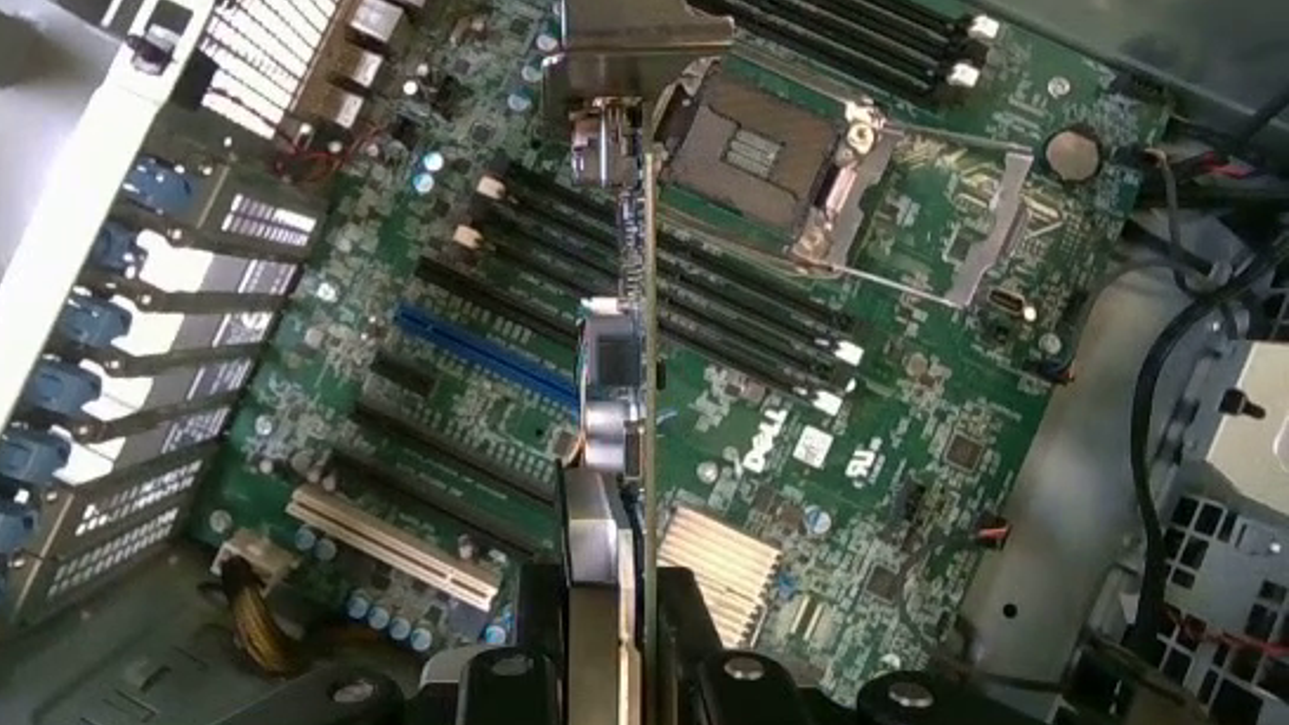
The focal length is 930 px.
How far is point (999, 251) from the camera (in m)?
0.30
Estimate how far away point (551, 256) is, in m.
0.36
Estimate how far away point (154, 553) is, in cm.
35.1
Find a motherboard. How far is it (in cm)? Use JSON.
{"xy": [898, 185], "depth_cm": 35.9}
